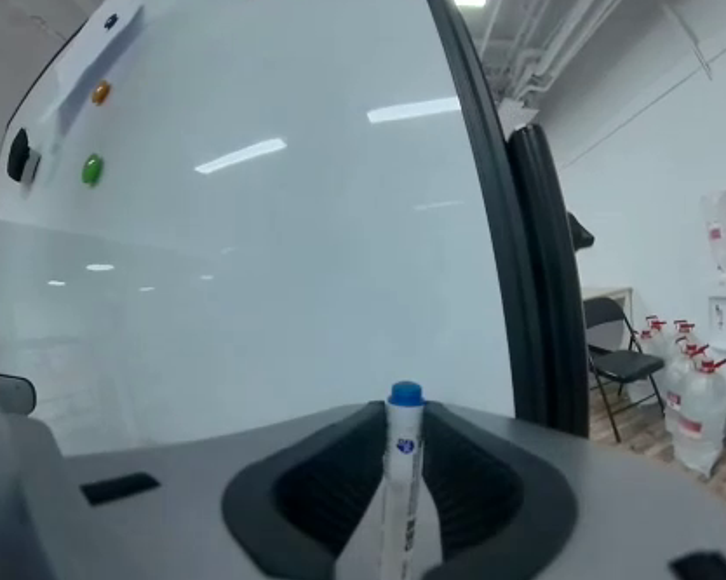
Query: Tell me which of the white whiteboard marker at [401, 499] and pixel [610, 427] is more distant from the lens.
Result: pixel [610, 427]
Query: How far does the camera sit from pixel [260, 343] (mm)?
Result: around 149 mm
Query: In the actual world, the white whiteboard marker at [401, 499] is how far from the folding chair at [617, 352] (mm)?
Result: around 2117 mm
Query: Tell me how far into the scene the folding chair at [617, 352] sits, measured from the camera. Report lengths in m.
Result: around 1.297 m
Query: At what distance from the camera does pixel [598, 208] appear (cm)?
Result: around 190.8 cm
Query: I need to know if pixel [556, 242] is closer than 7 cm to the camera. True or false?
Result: false
